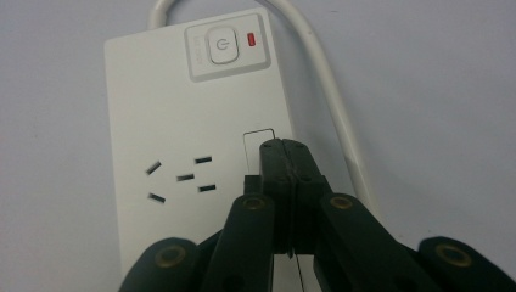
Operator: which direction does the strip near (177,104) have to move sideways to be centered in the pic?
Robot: right
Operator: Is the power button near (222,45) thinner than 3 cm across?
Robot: yes
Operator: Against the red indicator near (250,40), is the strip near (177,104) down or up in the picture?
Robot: down
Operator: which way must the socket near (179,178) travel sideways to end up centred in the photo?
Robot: right
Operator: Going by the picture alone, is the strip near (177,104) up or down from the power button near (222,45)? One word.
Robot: down
